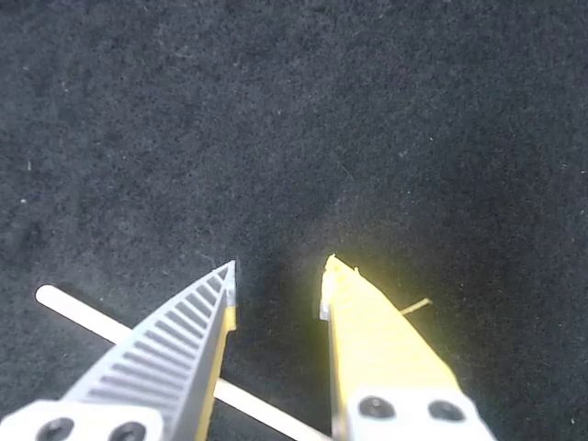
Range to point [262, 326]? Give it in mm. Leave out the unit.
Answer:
153
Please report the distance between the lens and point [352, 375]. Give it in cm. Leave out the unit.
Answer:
8.5
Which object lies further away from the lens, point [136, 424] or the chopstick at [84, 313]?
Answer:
chopstick at [84, 313]
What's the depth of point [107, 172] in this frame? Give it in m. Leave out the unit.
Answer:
0.146
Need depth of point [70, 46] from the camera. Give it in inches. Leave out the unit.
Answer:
5.7
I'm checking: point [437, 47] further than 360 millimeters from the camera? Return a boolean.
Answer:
false
